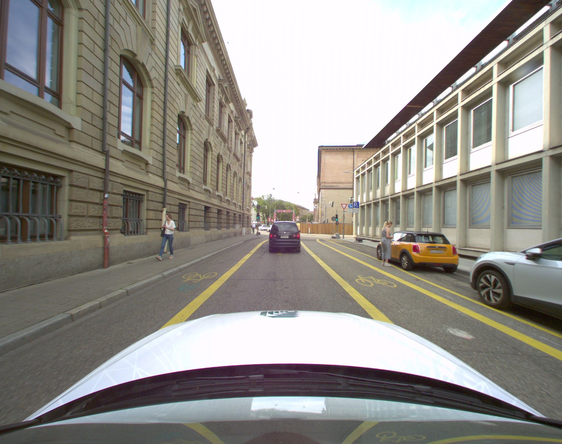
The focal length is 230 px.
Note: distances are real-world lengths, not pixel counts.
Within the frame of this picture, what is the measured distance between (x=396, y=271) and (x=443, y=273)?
1549 millimetres

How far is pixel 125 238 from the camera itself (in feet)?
26.0

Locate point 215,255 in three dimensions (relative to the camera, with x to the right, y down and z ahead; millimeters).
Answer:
(-3366, 1677, 11795)

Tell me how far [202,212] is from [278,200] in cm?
6369

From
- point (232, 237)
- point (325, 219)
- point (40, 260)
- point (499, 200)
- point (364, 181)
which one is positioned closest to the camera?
point (40, 260)

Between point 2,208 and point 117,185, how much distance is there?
324 cm

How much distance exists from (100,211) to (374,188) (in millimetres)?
22665

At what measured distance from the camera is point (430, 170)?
14.9 meters

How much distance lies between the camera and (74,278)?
5601mm

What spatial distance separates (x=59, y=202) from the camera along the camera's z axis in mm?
5829

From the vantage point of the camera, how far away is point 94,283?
528 cm

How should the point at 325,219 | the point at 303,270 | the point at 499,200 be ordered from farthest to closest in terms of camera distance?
1. the point at 325,219
2. the point at 499,200
3. the point at 303,270

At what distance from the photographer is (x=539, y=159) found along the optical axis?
8.44 metres

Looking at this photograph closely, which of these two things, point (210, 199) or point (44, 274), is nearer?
point (44, 274)

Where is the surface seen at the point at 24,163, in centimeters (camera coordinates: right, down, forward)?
(-554, -125, 489)

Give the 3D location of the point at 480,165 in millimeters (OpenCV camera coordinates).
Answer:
(9398, -2618, 11177)

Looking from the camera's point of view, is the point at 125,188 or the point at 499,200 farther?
the point at 499,200

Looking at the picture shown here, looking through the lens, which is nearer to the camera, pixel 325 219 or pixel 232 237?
pixel 232 237

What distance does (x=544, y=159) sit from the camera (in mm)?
8168

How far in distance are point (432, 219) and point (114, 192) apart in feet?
53.3

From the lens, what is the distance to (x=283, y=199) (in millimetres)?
79218

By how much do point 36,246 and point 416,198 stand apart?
721 inches

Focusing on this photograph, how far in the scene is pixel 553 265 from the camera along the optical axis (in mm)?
3682
